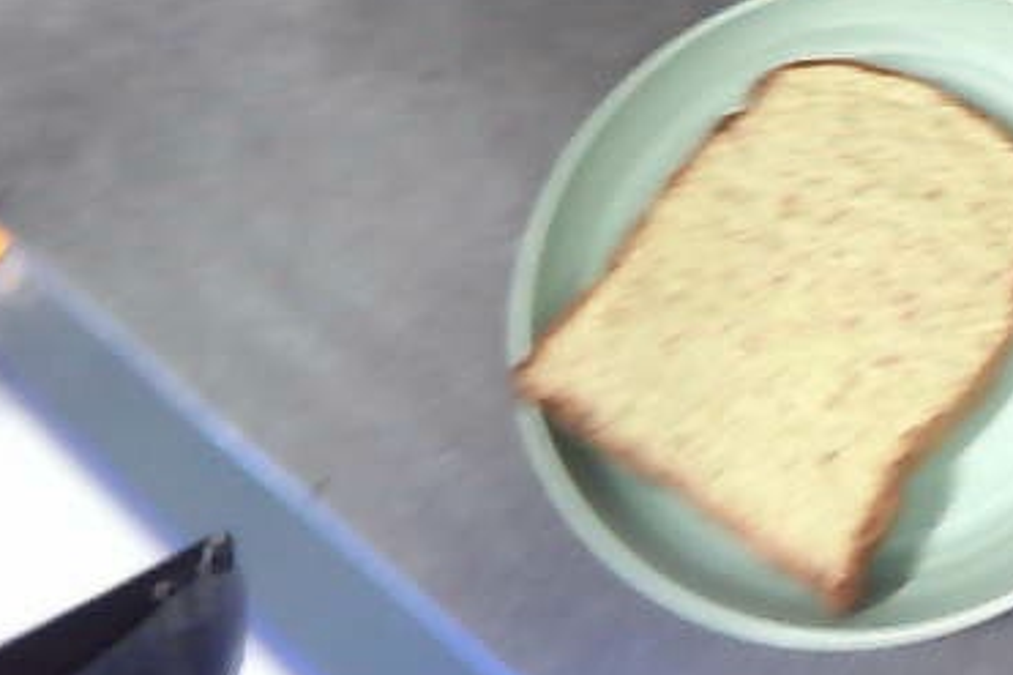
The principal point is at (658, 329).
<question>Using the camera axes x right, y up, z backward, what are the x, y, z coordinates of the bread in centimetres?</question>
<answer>4.4, 1.0, -34.1</answer>
